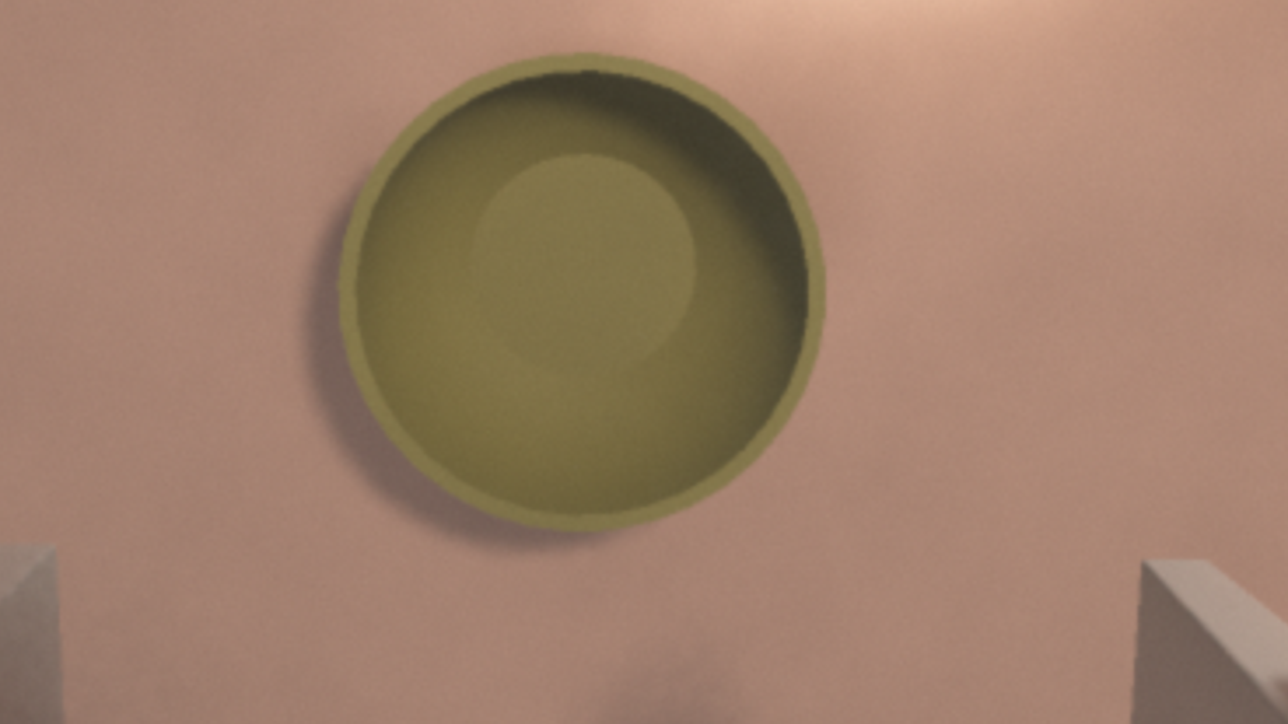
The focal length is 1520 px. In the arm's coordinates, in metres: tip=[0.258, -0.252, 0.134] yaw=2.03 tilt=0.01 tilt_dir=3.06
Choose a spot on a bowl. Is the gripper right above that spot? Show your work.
Bowl: pixel (582, 292)
Spot straight below the gripper: (592, 334)
Gap right in the image ~ -0.002 m
Gap up in the image ~ 0.008 m
Image right, in the arm's axes = (cos(yaw), sin(yaw)) = (cos(2.03), sin(2.03)) = (-0.443, 0.896)
Image up, in the arm's axes = (-sin(yaw), cos(yaw)) = (-0.896, -0.443)
Move = gap right * image right + gap up * image up = -0.002 * (-0.443, 0.896) + 0.008 * (-0.896, -0.443) = (-0.006, -0.005) m
Target = tip + move = (0.258, -0.252) + (-0.006, -0.005) = (0.252, -0.257) m
Distance to move = sqrt((-0.006)**2 + (-0.005)**2) = 0.008 m
Lined up (within 0.02 m)? 0.008 < 0.02, so yes
